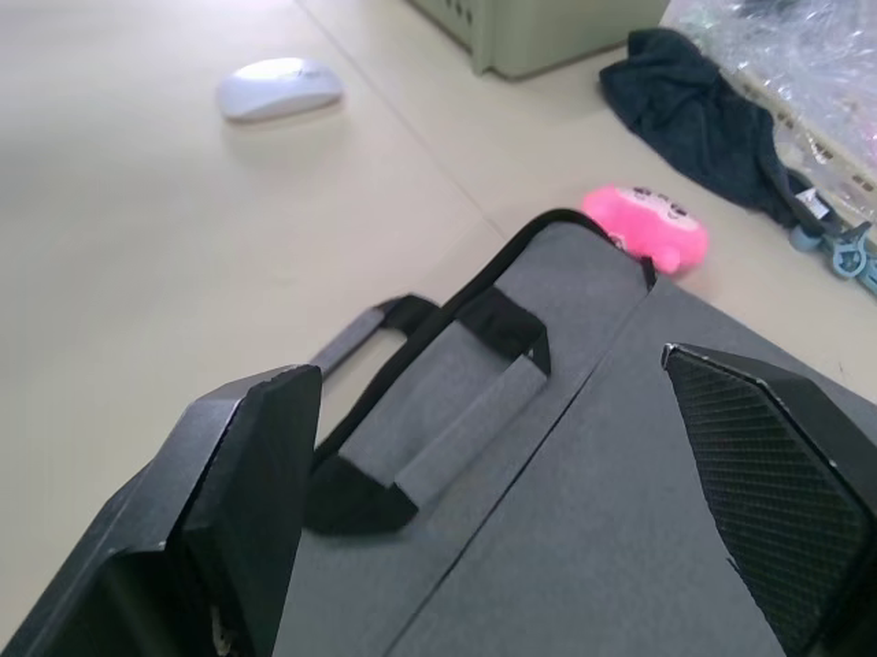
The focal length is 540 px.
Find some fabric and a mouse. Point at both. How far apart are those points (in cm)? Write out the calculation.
Fabric: pixel (672, 96), depth ≈ 53.0 cm
Mouse: pixel (266, 89), depth ≈ 48.6 cm
Gap across the image ≈ 38.8 cm
Depth gap = 53.0 - 48.6 = 4.4 cm
Distance = √(gap across the image² + depth gap²) = √(38.8² + 4.4²) = 39.0 cm
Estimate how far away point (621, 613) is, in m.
0.264
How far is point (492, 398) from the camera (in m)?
0.296
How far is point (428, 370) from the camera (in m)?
0.307
